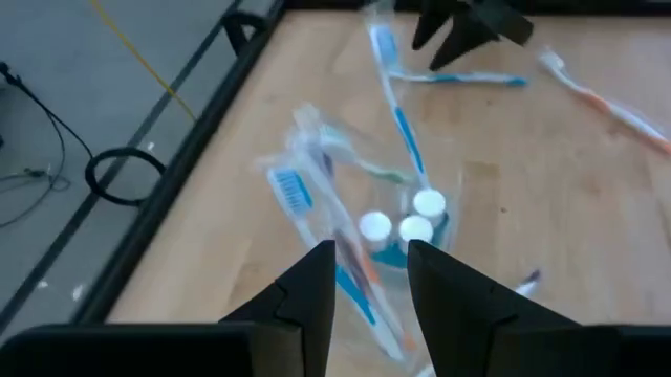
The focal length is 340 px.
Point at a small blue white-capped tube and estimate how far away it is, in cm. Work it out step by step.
Position in the image: (415, 228)
Endpoints: (400, 238), (430, 223)
Span in pixels = √((430 − 400)² + (238 − 223)²) = 34 px
True span ≈ 2.3 cm
Distance from the camera = focal length × true span ÷ span in pixels = 340 × 2.3 ÷ 34 = 23.0 cm
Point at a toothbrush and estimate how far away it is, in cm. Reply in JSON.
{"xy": [550, 61], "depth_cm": 42.5}
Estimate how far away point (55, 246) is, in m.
1.388
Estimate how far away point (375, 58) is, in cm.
48.2
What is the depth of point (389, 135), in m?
0.402
